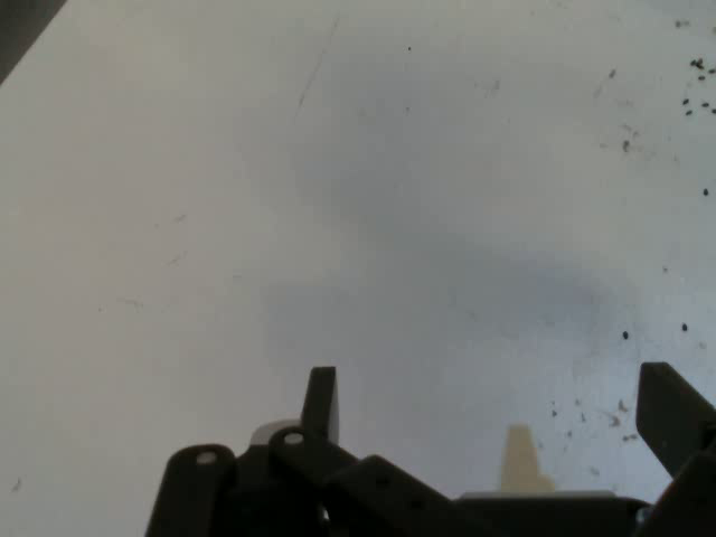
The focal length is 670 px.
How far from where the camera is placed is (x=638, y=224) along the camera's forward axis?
11.72 inches

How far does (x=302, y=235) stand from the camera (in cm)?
31.9

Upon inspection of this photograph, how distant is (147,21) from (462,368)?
0.250 metres

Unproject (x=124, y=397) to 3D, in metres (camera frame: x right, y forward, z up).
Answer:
(-0.105, 0.308, -0.059)

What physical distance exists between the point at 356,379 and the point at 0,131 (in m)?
0.233

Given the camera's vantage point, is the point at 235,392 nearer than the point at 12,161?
Yes

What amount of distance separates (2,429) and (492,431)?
22.0cm

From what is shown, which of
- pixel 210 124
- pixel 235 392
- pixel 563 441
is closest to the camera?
pixel 563 441

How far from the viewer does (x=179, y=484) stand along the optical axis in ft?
0.377

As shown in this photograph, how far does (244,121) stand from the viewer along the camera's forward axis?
34.1 centimetres

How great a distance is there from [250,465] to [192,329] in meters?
0.191

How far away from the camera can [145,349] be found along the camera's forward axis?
1.026 feet

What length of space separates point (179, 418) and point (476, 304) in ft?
0.461

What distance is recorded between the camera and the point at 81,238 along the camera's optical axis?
33.5cm

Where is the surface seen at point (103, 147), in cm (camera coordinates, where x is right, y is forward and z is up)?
(-13.0, 34.9, 6.2)

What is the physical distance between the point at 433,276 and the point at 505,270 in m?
0.032

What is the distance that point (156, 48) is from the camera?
36.2 cm

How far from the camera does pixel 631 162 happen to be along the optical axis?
0.306 m

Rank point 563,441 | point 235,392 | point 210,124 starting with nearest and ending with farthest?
1. point 563,441
2. point 235,392
3. point 210,124

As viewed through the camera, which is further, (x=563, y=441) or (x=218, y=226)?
(x=218, y=226)

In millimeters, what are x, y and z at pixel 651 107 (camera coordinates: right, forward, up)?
(134, 313, 74)

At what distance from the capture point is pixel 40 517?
0.977ft

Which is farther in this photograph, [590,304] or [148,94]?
[148,94]
